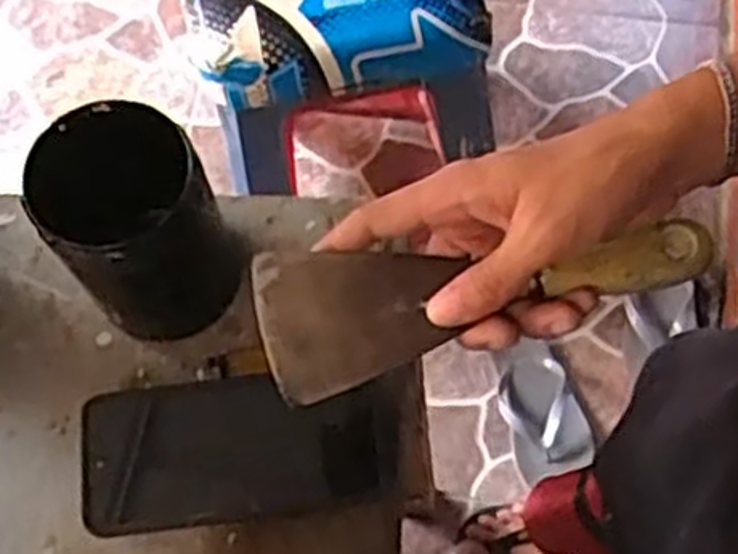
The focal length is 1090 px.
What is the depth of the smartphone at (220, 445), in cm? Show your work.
Opposite edges: (80, 467), (397, 429)
True size across the line of sight ≈ 17.7 cm
Apparent size = √((397 − 80)² + (467 − 429)²) = 319 px
Distance from the camera = focal length × true size / apparent size = 1090 × 17.7 / 319 = 60.5 cm
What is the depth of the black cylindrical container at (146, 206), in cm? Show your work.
Opposite edges: (68, 111), (207, 329)
True size across the line of sight ≈ 14.3 cm
Apparent size = √((207 − 68)² + (329 − 111)²) = 259 px
Distance from the camera = focal length × true size / apparent size = 1090 × 14.3 / 259 = 60.2 cm
